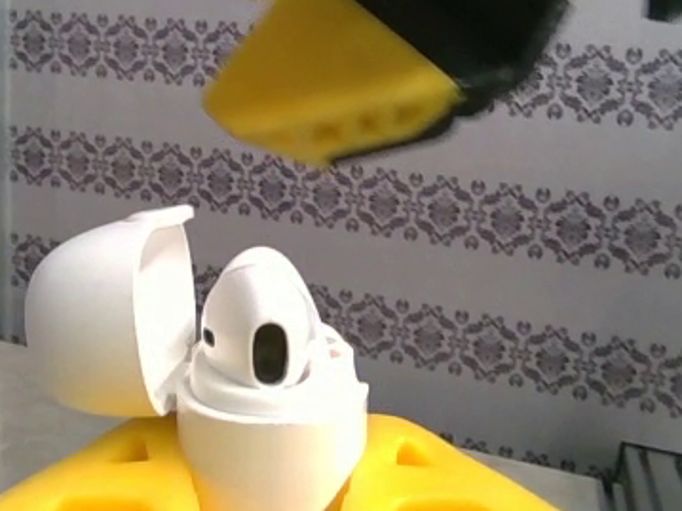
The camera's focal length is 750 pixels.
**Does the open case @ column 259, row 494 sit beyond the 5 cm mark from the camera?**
Yep.

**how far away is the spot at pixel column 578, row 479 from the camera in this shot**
About 69.0 cm.

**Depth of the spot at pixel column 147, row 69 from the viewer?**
Roughly 78.2 cm.

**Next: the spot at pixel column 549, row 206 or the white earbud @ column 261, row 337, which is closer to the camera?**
It's the white earbud @ column 261, row 337.

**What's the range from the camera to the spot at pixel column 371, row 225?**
The camera is 76.6 cm from the spot at pixel column 371, row 225.

